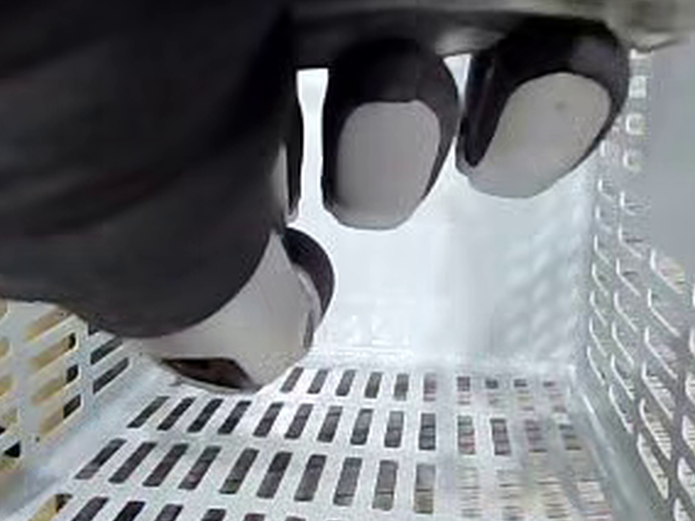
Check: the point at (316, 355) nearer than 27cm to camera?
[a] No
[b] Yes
[a] No
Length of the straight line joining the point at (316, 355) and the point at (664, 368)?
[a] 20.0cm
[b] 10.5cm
[a] 20.0cm
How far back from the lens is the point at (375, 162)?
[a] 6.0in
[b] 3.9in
[b] 3.9in
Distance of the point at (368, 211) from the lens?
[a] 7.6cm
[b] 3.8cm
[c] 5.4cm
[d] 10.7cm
[d] 10.7cm
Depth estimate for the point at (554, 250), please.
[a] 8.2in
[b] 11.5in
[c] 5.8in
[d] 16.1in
[d] 16.1in
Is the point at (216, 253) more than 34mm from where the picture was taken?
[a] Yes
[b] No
[a] Yes
